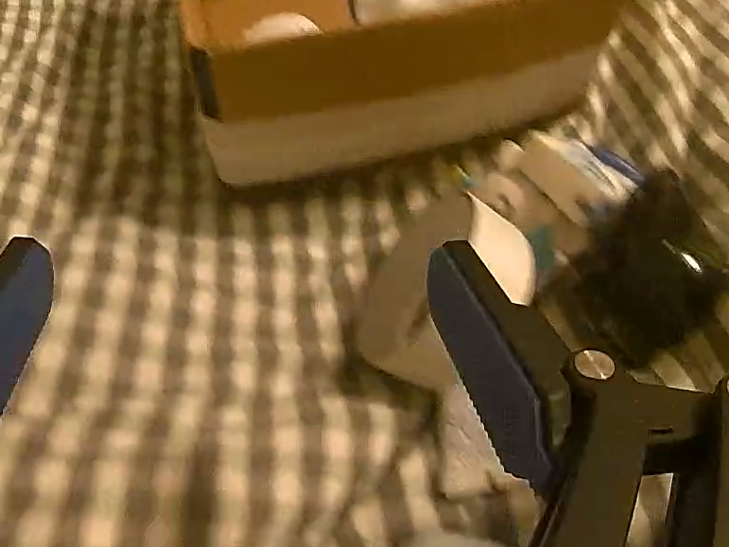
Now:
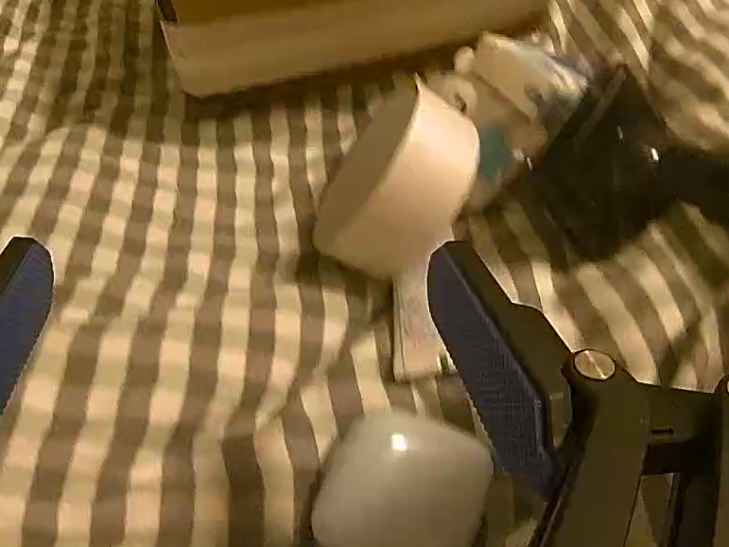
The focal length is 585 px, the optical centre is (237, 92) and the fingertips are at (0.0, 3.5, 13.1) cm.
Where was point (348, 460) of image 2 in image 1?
out of view
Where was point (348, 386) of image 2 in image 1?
[398, 505]
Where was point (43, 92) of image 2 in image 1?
[67, 172]
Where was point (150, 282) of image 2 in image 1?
[194, 398]
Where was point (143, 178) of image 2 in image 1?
[179, 277]
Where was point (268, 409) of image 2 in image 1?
[320, 529]
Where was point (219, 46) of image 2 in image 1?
[261, 141]
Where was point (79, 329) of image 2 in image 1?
[129, 458]
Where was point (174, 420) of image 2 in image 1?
out of view
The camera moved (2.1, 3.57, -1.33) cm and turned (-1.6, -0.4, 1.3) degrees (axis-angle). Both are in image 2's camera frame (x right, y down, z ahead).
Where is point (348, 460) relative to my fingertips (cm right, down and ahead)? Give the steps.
Match in image 1: out of view, so can't triangulate
Depth by eye ≈ 13.6 cm
Right of the camera ≈ 3.1 cm
Down from the camera ≈ 10.2 cm
Offset = (right, down, depth) - fingertips = (3.1, 10.2, 13.6) - (0.0, 3.5, 13.1) = (3.1, 6.7, 0.5) cm
Between the fingers? no
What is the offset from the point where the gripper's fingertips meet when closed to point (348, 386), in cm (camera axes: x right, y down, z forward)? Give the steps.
Match in image 1: (398, 505)
Lens distortion: too large to triangulate
Depth by eye ≈ 17.0 cm
Right of the camera ≈ 3.6 cm
Down from the camera ≈ 9.5 cm
Offset = (right, down, depth) - fingertips = (3.6, 9.5, 17.0) - (0.0, 3.5, 13.1) = (3.6, 6.0, 3.9) cm
Between the fingers? no
